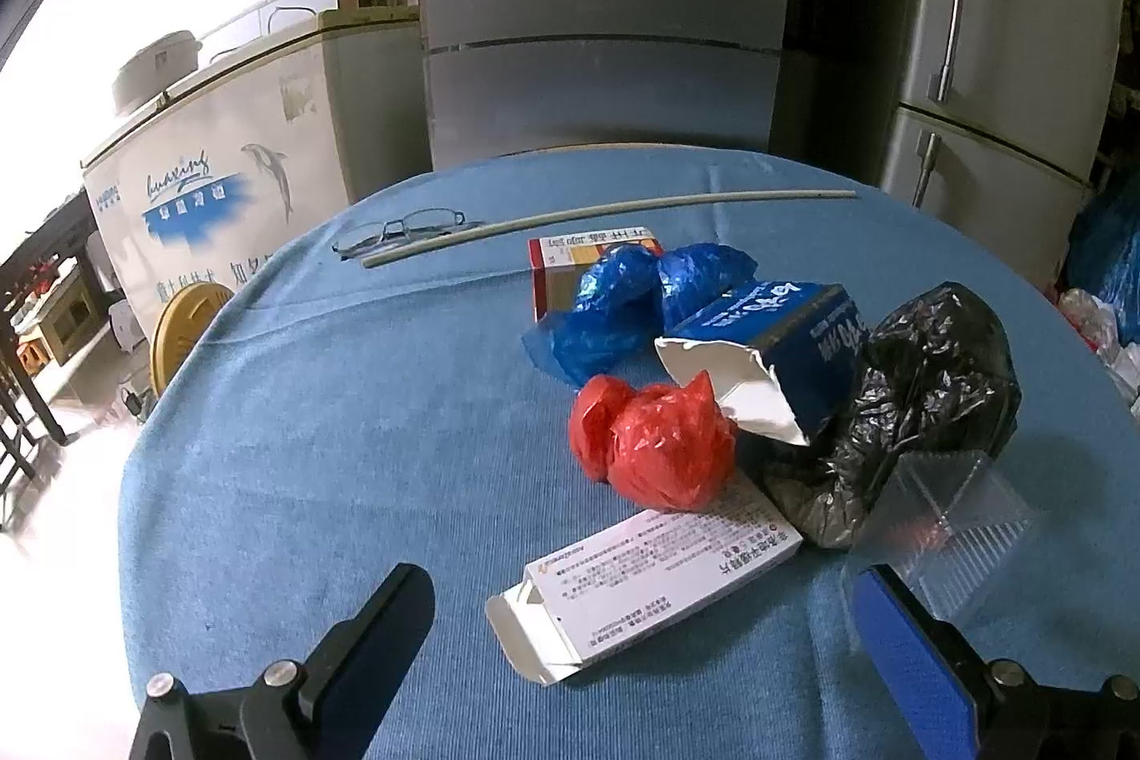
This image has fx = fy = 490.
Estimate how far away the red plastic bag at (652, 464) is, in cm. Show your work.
Physical span ≈ 4.4 cm
Edge pixels: (650, 386), (654, 509)
Span in the image = sqrt((654 - 650)^2 + (509 - 386)^2) = 123 px
Depth = focal length * physical span / span in the image = 490 * 4.4 / 123 = 17.5 cm
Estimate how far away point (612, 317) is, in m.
0.260
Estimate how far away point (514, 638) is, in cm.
16.4
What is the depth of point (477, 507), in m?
0.210
